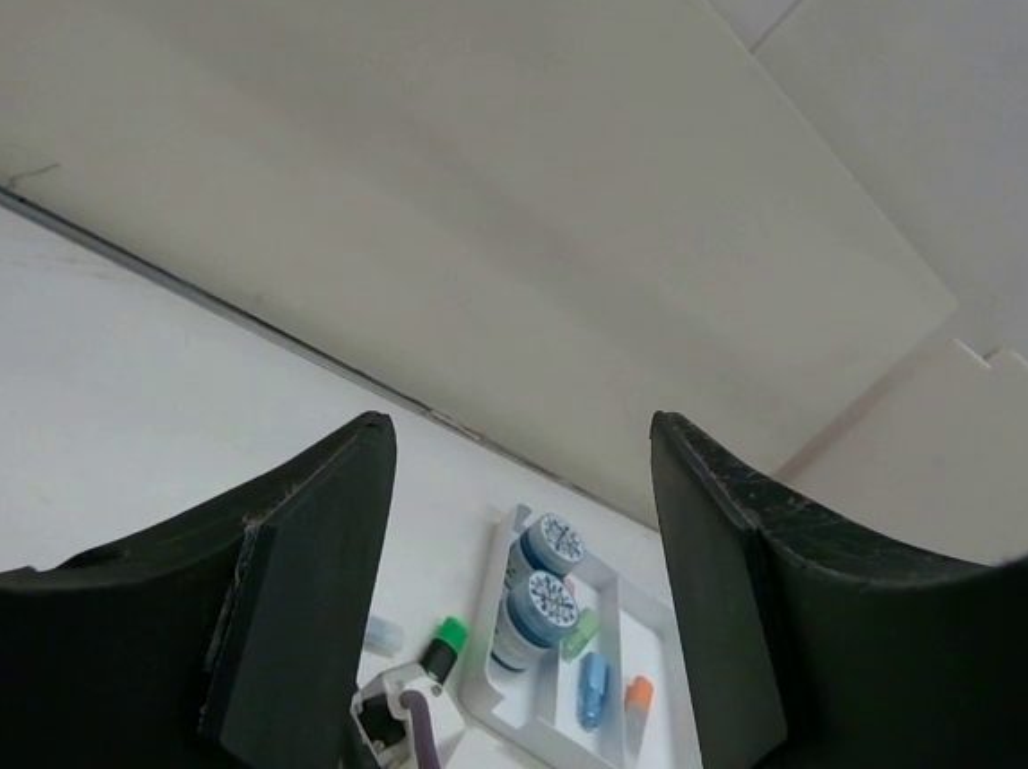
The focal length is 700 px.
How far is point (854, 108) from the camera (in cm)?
79.8
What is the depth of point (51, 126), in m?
0.629
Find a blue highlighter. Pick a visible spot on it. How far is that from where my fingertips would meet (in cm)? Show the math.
Where the fingertips would meet: at (521, 425), depth ≈ 14.9 cm
Blue highlighter: at (592, 669), depth ≈ 70.7 cm
Ahead = object depth − fingertip depth = 70.7 − 14.9 = 55.8 cm
Right of the fingertips ≈ 5.0 cm
Down from the fingertips ≈ 30.8 cm
Distance = √(ahead² + right² + down²) = √(55.8² + 5.0² + 30.8²) = 63.9 cm
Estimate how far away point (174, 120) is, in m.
0.650
